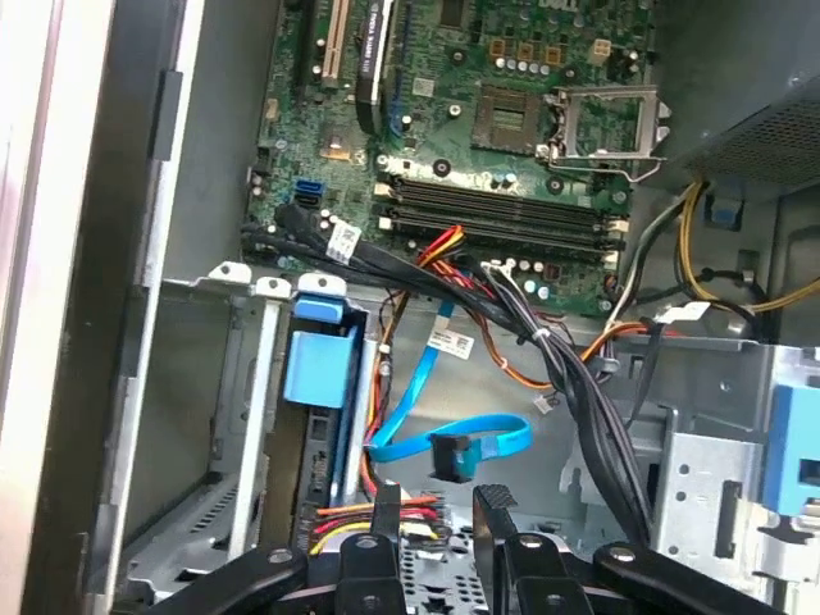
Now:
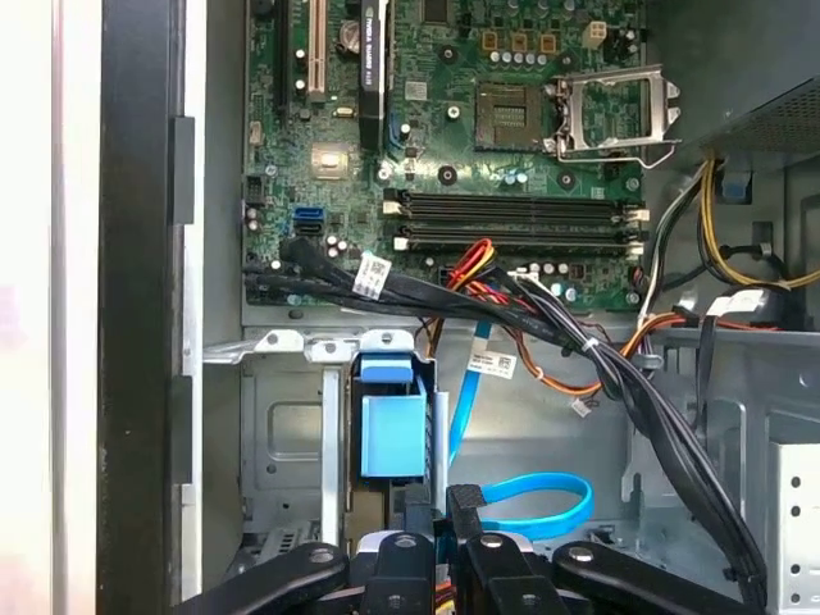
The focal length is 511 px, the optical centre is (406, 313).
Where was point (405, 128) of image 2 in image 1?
[406, 119]
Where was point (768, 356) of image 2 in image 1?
[700, 363]
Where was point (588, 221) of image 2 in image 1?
[570, 225]
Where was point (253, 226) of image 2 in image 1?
[256, 191]
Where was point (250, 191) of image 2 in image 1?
[259, 160]
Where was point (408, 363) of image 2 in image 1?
[338, 307]
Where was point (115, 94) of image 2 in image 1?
[120, 46]
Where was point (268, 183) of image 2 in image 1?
[277, 156]
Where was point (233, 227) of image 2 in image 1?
[238, 190]
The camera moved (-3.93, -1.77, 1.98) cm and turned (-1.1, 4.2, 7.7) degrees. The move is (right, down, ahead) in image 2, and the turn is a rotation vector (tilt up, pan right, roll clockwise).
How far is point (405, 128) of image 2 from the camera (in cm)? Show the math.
Same point in image 1: (406, 119)
Lens distortion: small
With the camera's turn undone = (406, 119) rotated by (1.1, -4.2, -7.7) degrees = (341, 111)
Disparity in x = 341 − 405 = -64 px
Pixels from centre = 341 − 406 = -65 px
Depth = (focal length × move right − pixels from centre × move ahead) / disparity = (511 × (-3.93) − (-65) × 1.98) / (-64) = (-2008.23 − (-128.7)) / (-64) = -1879.53 / (-64) = 29.4 cm
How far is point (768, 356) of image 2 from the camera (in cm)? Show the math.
Same point in image 1: (700, 363)
Lens distortion: small
With the camera's turn undone = (700, 363) rotated by (1.1, -4.2, -7.7) degrees = (655, 316)
Disparity in x = 655 − 768 = -113 px
Pixels from centre = 655 − 406 = 249 px
Depth = (focal length × move right − pixels from centre × move ahead) / disparity = (511 × (-3.93) − 249 × 1.98) / (-113) = (-2008.23 − 493.02) / (-113) = -2501.25 / (-113) = 22.1 cm
